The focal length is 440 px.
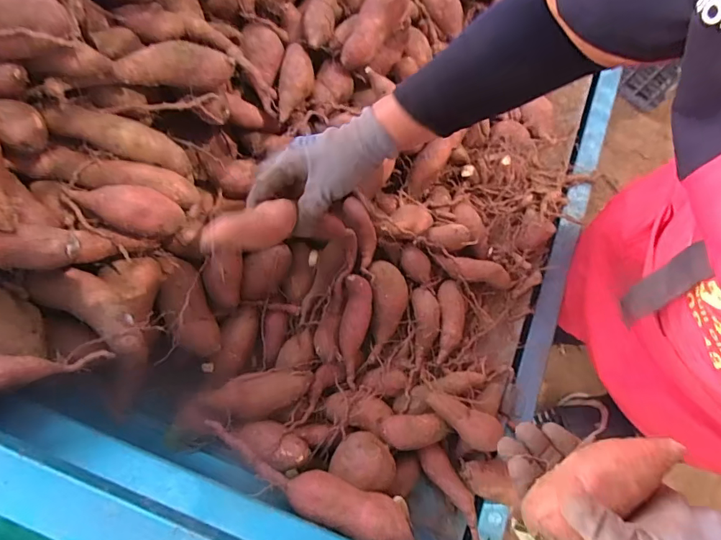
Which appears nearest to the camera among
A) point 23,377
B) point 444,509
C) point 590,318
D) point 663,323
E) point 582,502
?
point 582,502

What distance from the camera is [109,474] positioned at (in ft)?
1.31

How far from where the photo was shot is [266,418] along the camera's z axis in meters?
0.54

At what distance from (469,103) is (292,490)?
1.451 ft

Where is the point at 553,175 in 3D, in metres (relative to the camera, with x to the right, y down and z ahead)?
(0.314, -0.154, 0.711)

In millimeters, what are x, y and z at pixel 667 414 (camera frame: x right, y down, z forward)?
(378, 178, 539)

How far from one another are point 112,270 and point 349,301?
284mm

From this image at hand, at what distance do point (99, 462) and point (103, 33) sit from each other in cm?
43.1

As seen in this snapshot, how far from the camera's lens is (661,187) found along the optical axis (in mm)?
488

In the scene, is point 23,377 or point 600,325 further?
point 600,325

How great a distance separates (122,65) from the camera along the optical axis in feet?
1.48

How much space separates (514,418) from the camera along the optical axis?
619 mm

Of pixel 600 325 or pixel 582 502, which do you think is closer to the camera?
pixel 582 502

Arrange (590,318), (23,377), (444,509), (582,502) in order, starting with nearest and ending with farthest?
1. (582,502)
2. (23,377)
3. (444,509)
4. (590,318)

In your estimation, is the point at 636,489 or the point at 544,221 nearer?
the point at 636,489

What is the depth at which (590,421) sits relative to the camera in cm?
106.8

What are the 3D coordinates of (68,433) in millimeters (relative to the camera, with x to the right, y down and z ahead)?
(-277, 156, 416)

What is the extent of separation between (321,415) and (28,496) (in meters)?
0.33

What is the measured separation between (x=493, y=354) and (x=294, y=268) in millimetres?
303

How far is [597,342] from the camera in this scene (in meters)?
0.62

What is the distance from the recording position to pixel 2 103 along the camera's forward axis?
403 mm

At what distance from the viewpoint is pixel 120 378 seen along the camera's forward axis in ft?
1.84

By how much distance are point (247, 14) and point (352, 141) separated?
310 millimetres
